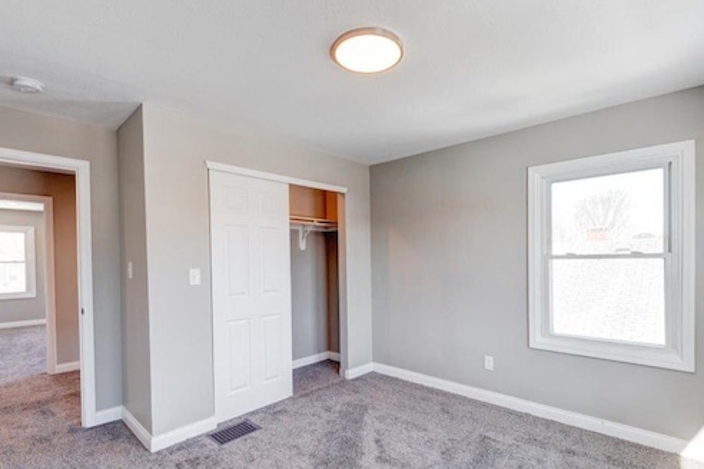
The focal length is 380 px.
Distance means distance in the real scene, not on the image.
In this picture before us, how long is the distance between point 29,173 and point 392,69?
4368 mm

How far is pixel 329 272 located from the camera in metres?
4.83

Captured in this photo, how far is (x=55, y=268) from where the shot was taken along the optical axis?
15.0ft

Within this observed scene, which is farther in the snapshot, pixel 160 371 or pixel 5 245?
pixel 5 245

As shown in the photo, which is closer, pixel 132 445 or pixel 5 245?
pixel 132 445

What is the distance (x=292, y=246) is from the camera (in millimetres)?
4563

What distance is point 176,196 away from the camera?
2.89 meters

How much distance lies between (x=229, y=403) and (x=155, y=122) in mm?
2231

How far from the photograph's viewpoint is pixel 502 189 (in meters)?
3.30

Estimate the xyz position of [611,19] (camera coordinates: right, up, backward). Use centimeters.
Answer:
(119, 98, -175)

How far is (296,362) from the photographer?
4471 mm

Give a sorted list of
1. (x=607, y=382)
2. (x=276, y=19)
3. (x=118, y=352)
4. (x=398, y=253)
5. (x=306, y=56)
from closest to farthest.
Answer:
(x=276, y=19), (x=306, y=56), (x=607, y=382), (x=118, y=352), (x=398, y=253)

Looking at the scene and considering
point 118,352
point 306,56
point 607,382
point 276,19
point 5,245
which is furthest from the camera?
point 5,245

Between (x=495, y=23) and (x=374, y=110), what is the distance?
118 cm

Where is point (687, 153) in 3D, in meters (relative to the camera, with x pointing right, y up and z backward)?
(2.15, 0.51, -2.39)

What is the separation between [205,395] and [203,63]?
7.61ft

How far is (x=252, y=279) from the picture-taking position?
3.38 m

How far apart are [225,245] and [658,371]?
3292 millimetres

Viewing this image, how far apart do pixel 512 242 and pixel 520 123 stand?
97cm

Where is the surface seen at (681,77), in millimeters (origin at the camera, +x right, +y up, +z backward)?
(2008, 947, -2295)

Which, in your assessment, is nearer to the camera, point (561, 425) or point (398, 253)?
point (561, 425)

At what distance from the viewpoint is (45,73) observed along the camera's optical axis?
2.30m

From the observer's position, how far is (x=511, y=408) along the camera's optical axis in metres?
3.13
